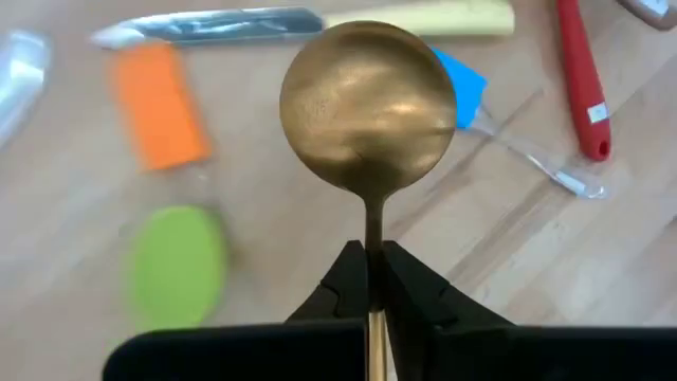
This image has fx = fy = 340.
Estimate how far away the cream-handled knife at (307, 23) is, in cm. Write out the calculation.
Physical size ≈ 21.6 cm
Edge pixels: (99, 31), (514, 16)
Apparent size = sqrt((514 - 99)^2 + (31 - 16)^2) = 415 px
Distance = focal length * physical size / apparent size = 340 * 21.6 / 415 = 17.7 cm
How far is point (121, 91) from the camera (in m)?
0.162
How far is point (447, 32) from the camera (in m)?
0.188
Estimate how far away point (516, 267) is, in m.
0.218
